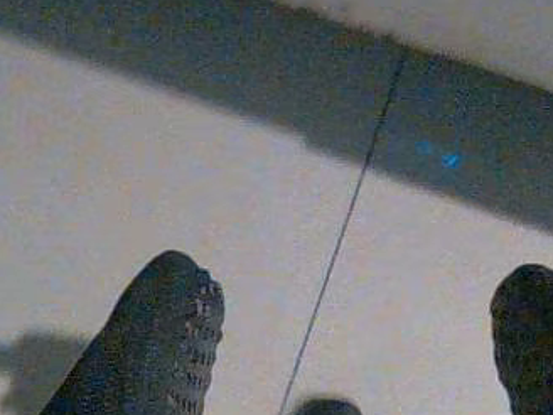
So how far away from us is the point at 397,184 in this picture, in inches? Close to 26.2 inches.
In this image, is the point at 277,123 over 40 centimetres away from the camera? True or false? true
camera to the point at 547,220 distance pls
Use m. 0.655 metres.
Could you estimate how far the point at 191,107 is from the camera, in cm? The camera is 68.4 centimetres from the point at 191,107.
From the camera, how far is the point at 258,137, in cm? Approximately 67.7 centimetres.
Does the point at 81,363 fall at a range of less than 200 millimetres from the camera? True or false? true
